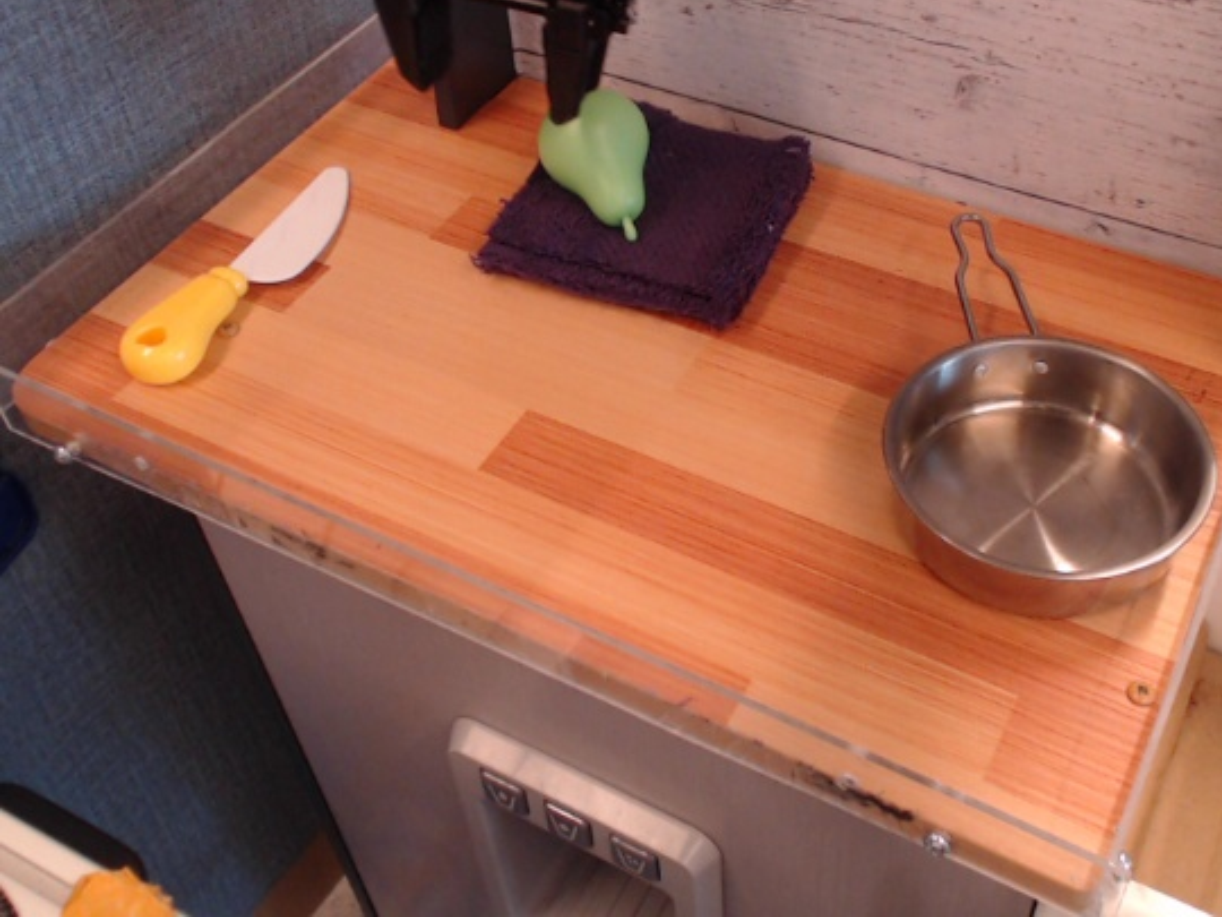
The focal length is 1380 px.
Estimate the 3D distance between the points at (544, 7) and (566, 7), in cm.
1.7
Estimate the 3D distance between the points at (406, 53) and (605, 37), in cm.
7.1
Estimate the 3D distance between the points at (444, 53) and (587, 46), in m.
0.08
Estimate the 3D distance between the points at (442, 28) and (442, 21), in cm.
0.3
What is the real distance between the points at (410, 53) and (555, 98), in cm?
5.5
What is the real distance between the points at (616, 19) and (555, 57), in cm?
2.5
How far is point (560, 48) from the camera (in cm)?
46.7
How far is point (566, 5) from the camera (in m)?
0.46
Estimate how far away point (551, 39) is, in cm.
46.5
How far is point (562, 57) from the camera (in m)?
0.47
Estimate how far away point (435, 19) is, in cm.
49.8
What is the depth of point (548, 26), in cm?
46.2
